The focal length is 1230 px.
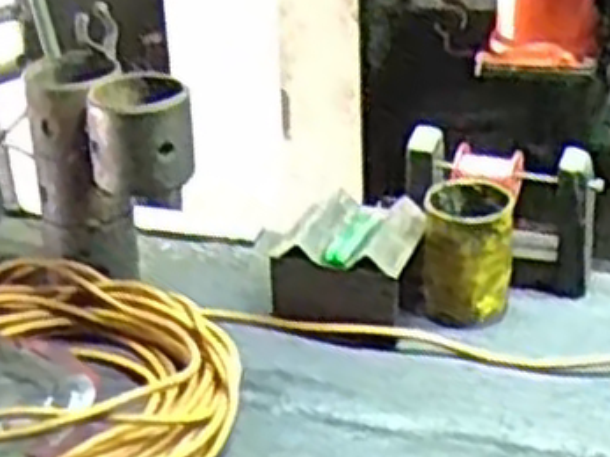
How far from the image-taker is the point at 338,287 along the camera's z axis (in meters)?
1.091

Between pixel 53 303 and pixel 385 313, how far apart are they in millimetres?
301

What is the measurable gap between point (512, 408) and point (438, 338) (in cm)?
10.8

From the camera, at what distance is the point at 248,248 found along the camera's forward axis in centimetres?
125.2

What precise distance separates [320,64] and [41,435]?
825 mm

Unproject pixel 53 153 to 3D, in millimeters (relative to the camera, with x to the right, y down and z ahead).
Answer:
(-230, -69, 1117)

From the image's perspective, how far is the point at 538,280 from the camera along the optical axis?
116.4 centimetres

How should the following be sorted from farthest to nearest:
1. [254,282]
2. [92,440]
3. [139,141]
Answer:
[254,282]
[139,141]
[92,440]

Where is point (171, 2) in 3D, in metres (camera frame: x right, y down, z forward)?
(-0.153, -0.257, 1.407)

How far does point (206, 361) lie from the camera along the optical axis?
101.9 cm

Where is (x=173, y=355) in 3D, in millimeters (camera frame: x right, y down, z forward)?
(-111, 107, 1023)

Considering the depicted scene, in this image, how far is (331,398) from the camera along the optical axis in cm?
102.8

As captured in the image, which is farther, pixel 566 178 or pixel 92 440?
pixel 566 178

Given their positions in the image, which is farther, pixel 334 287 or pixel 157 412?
pixel 334 287

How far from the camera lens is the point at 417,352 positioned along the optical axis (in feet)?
3.546

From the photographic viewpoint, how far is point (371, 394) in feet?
3.377

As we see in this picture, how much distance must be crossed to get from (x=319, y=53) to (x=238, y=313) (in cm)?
59.6

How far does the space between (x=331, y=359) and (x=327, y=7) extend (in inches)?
26.26

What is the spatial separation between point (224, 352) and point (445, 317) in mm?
219

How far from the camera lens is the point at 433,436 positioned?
0.985m

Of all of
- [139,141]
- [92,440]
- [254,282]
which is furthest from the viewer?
[254,282]

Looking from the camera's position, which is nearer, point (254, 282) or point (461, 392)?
point (461, 392)

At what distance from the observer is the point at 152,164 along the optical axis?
105.6 centimetres
